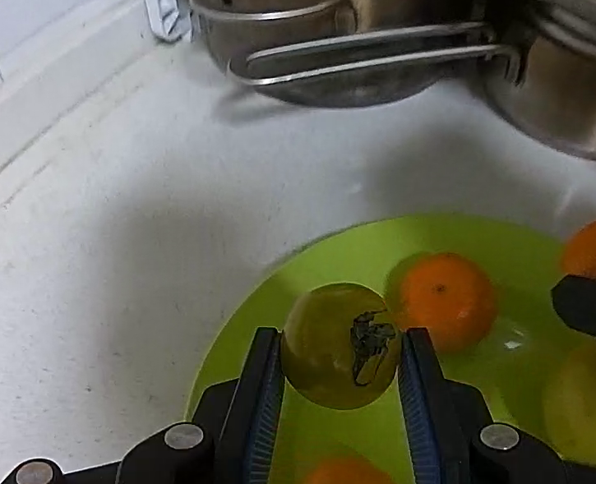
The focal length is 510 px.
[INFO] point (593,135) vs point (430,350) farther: point (593,135)
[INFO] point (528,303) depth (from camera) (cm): 21.8
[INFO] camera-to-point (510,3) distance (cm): 25.4
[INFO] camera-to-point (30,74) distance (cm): 29.2
